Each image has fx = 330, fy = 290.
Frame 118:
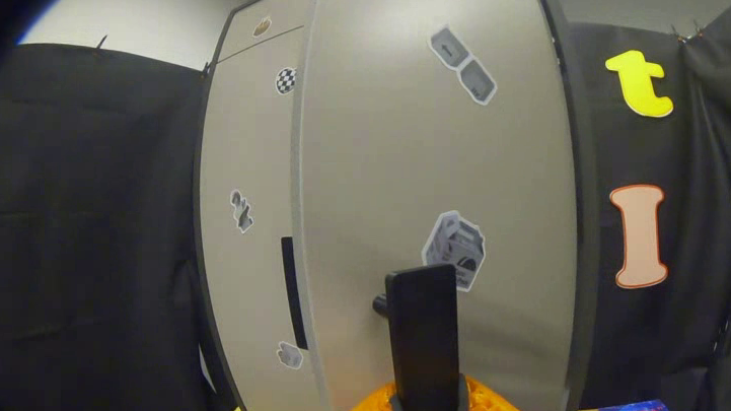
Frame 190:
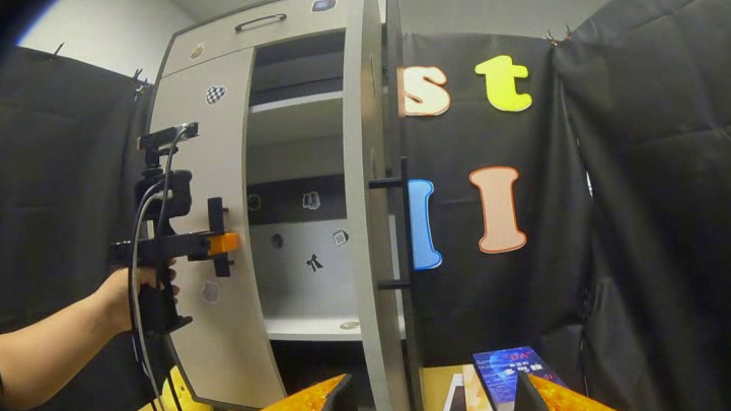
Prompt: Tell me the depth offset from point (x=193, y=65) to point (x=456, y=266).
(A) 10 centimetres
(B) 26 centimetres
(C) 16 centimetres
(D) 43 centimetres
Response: (D)

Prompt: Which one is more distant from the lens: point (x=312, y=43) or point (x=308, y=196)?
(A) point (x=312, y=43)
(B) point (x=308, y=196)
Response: (B)

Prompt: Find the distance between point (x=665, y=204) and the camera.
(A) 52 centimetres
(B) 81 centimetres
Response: (A)

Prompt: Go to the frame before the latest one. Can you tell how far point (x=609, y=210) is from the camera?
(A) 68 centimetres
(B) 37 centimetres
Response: (A)

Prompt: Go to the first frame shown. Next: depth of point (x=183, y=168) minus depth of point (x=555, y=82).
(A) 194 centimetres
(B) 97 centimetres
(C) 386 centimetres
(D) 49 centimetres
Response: (B)

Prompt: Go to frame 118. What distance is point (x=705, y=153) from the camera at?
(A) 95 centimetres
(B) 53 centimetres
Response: (B)

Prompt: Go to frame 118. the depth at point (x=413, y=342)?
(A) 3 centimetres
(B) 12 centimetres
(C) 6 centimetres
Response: (B)

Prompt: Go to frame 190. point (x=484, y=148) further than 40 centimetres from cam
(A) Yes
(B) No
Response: (A)

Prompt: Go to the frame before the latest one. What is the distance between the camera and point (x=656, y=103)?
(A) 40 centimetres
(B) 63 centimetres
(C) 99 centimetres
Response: (B)

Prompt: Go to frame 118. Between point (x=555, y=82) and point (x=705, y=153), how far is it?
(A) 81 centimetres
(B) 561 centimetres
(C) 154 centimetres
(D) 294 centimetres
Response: (A)

